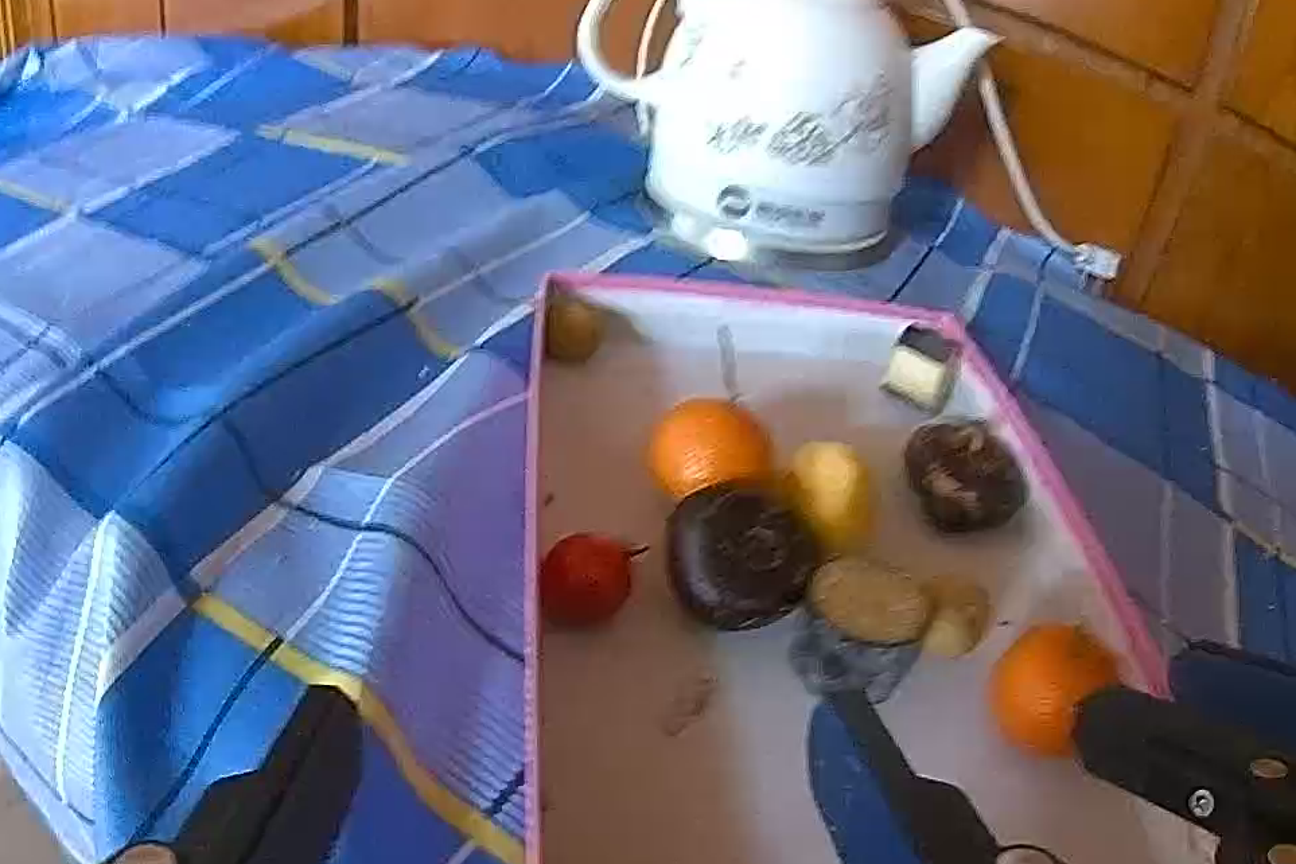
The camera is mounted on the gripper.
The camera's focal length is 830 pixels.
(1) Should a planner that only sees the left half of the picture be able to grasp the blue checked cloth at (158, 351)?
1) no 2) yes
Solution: 2)
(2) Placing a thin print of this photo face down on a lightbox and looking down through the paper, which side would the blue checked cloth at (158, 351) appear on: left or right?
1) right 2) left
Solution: 1)
